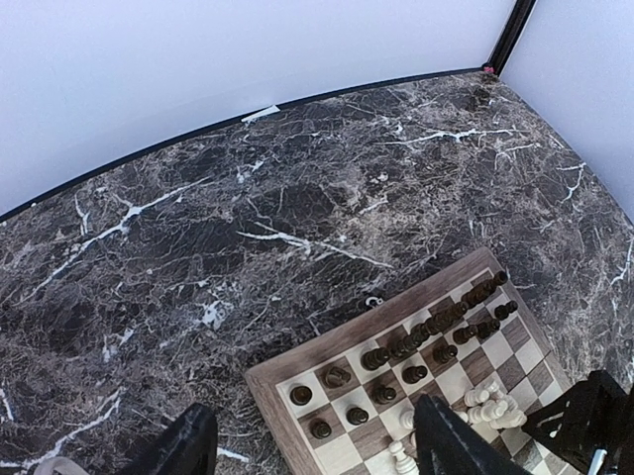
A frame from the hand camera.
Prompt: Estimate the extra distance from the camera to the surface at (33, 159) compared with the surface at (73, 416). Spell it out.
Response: Ten centimetres

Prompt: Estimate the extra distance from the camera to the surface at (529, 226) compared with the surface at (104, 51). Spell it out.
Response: Eleven centimetres

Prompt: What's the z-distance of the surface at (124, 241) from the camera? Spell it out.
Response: Thirty-five centimetres

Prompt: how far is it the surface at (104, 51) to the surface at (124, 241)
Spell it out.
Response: Twenty-two centimetres

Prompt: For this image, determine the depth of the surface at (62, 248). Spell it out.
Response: Thirty-three centimetres

